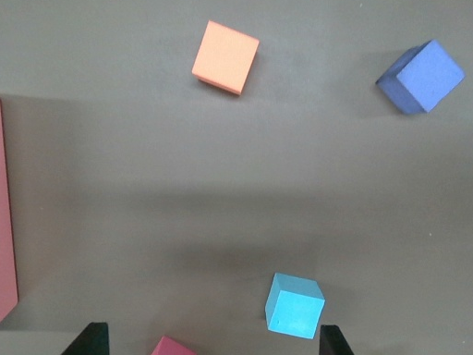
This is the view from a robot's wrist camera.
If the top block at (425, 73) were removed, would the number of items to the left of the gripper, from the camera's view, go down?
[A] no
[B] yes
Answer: [A]
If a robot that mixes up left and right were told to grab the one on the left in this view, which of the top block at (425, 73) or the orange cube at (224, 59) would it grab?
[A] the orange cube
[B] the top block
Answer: [B]
